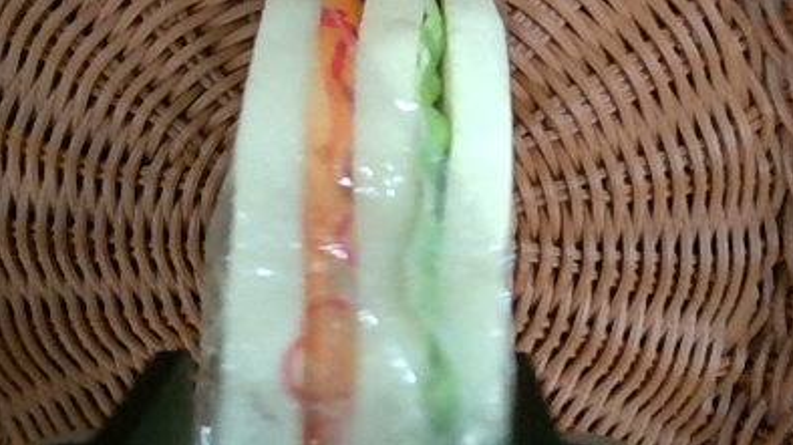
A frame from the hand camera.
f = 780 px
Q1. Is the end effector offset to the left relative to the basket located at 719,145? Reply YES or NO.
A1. YES

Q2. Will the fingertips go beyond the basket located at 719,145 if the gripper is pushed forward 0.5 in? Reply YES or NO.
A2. NO

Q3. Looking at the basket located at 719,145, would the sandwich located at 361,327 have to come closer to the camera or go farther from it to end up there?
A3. farther

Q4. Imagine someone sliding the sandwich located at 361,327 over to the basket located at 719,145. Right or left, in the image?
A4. right

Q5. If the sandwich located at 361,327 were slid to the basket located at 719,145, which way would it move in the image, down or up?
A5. up

